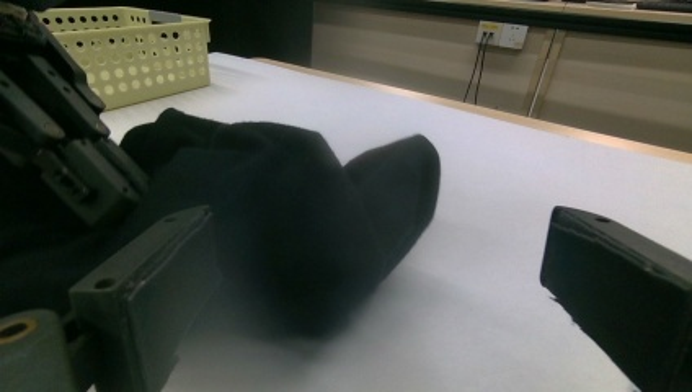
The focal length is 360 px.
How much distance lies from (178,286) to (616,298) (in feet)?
0.297

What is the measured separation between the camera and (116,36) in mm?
368

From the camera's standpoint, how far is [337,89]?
0.500 meters

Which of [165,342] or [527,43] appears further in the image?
[527,43]

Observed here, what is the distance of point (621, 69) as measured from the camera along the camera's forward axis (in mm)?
1173

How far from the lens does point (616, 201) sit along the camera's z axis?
0.923 ft

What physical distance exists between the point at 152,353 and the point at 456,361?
137mm

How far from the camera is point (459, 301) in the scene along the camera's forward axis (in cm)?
19.1

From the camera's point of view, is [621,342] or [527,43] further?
[527,43]

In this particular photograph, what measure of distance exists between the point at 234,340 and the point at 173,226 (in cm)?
10.3

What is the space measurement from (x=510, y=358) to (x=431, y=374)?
0.039 metres

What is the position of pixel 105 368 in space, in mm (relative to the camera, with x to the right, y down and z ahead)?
(-42, 30, 61)

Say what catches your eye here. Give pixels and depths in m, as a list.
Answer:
- wall socket (501,33): 1.294 m

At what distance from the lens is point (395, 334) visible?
6.79 inches

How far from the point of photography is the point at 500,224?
0.250 m

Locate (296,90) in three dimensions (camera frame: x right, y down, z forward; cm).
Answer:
(-6.8, -14.4, 48.7)

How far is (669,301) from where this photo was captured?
0.200 feet

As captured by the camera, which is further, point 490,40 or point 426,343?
point 490,40
